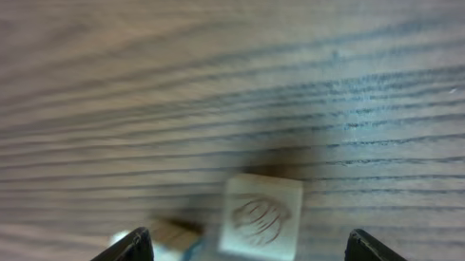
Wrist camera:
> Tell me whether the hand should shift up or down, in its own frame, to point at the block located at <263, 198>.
Down
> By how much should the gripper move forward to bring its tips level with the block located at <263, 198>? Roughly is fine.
5 cm
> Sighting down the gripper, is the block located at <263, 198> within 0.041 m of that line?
Yes
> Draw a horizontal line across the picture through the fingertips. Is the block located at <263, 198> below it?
No
